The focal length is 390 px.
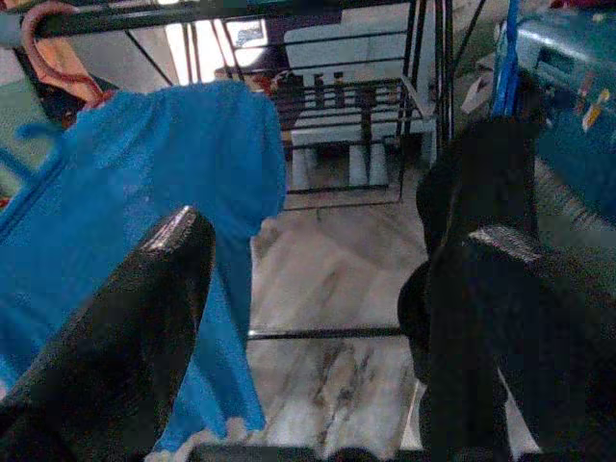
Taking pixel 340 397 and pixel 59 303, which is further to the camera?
pixel 340 397

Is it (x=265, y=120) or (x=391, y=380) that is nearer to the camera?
(x=265, y=120)

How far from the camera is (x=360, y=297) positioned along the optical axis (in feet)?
3.651

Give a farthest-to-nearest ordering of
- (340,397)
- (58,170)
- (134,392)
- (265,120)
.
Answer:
(340,397) > (265,120) > (58,170) > (134,392)

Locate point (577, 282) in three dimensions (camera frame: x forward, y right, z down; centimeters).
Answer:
(7.1, 4.9, 1.0)

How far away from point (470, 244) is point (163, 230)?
0.237 ft

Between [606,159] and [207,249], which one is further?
[606,159]

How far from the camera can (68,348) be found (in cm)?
6.0

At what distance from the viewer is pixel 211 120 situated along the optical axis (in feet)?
1.494

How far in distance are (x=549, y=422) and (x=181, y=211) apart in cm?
8.7

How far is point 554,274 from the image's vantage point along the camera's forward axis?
0.073 meters

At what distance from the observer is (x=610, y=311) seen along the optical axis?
0.209ft

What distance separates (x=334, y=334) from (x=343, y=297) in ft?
0.474

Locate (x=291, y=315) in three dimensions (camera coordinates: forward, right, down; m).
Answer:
(1.100, -0.044, 0.244)

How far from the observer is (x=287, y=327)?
1.068 m

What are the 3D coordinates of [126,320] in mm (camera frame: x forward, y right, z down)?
(63, -29, 15)

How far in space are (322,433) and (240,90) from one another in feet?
2.294

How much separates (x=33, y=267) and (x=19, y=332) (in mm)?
72

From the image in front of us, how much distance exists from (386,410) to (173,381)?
2.839 feet

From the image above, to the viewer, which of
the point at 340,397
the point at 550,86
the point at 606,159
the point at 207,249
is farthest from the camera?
the point at 340,397

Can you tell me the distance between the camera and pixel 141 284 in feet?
0.223

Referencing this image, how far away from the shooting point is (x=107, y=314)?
6.3 cm

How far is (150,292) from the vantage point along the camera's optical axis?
6.7cm
